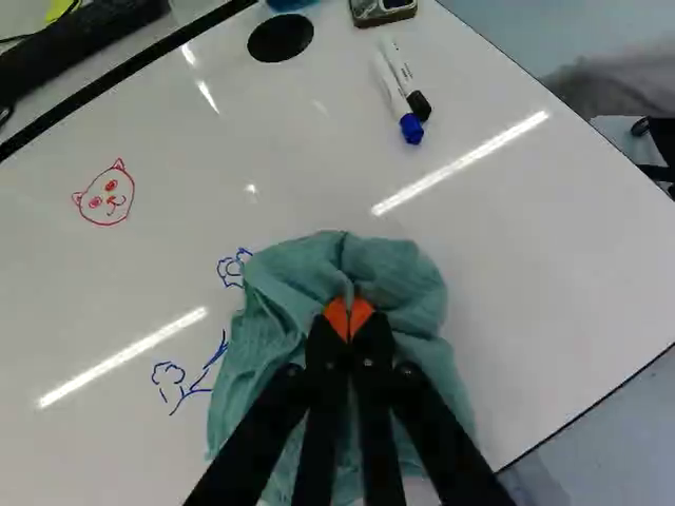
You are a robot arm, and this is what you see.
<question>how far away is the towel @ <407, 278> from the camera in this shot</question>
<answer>17.8 cm.</answer>
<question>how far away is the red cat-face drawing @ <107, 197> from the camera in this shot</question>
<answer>29.3 cm.</answer>
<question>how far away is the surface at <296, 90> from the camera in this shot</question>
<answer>30.0 cm.</answer>
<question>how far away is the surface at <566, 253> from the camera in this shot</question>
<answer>21.0 cm.</answer>
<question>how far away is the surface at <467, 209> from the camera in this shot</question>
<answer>23.2 cm.</answer>
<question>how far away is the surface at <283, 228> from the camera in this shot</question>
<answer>25.2 cm.</answer>
